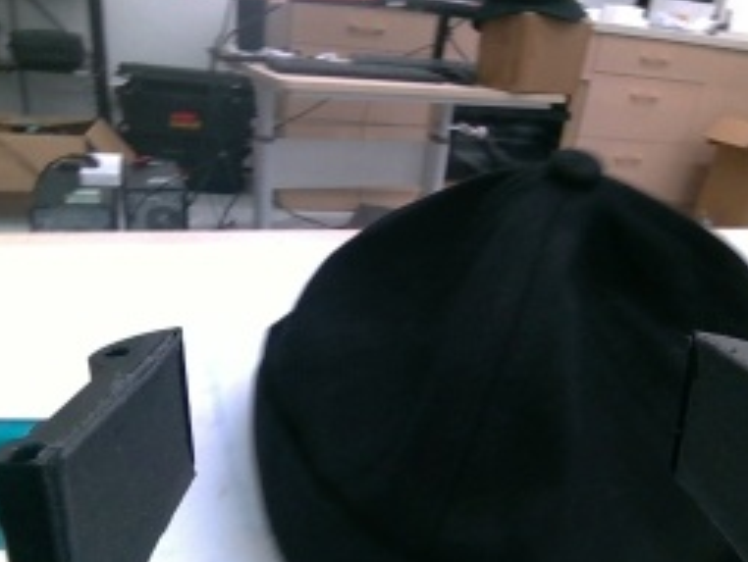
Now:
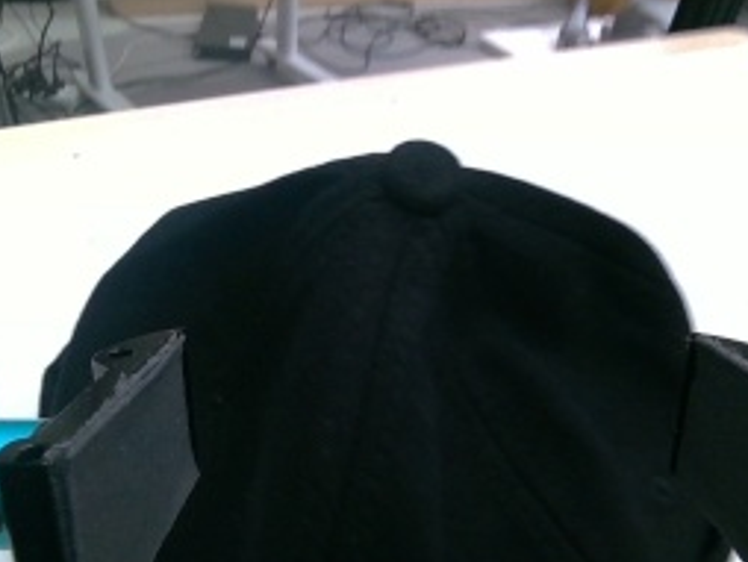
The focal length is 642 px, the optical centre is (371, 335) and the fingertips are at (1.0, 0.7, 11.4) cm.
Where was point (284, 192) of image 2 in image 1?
[469, 187]
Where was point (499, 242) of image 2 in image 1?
[628, 225]
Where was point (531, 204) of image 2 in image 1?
[652, 207]
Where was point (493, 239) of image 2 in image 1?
[624, 221]
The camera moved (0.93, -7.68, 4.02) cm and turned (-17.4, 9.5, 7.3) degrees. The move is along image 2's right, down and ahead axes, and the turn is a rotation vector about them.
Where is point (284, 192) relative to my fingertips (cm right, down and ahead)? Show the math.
In image 1: (469, 187)
Lens distortion: small
Without the rotation = (469, 187) rotated by (17.4, -9.5, -7.3) degrees = (332, -45)
Parallax in y = -45 - 192 = -237 px
Pixels from centre = -45 - 335 = -380 px
Depth = (focal length × move down - pixels from centre × move ahead) / parallax = (642 × (-7.68) - (-380) × 4.02) / (-237) = (-4930.56 - (-1527.6)) / (-237) = -3402.96 / (-237) = 14.4 cm
Right of the camera = (x - centre x) × depth / focal length = (284 - 371) × 14.4 / 642 = -2.0 cm
Down from the camera = (y - centre y) × depth / focal length = (192 - 335) × 14.4 / 642 = -3.2 cm
From the fingertips = (right, down, depth) - fingertips = (-2.0, -3.2, 14.4) - (1.0, 0.7, 11.4) = (-3.0, -3.9, 3.0) cm
Between the fingers? no
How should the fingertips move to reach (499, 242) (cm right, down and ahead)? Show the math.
In image 1: (628, 225)
Lens distortion: small
Without the rotation = (628, 225) rotated by (17.4, -9.5, -7.3) degrees = (502, -10)
Parallax in y = -10 - 242 = -252 px
Pixels from centre = -10 - 335 = -345 px
Depth = (focal length × move down - pixels from centre × move ahead) / parallax = (642 × (-7.68) - (-345) × 4.02) / (-252) = (-4930.56 - (-1386.9)) / (-252) = -3543.66 / (-252) = 14.1 cm
Right of the camera = (x - centre x) × depth / focal length = (499 - 371) × 14.1 / 642 = 2.8 cm
Down from the camera = (y - centre y) × depth / focal length = (242 - 335) × 14.1 / 642 = -2.0 cm
From the fingertips = (right, down, depth) - fingertips = (2.8, -2.0, 14.1) - (1.0, 0.7, 11.4) = (1.8, -2.7, 2.7) cm
Between the fingers? no
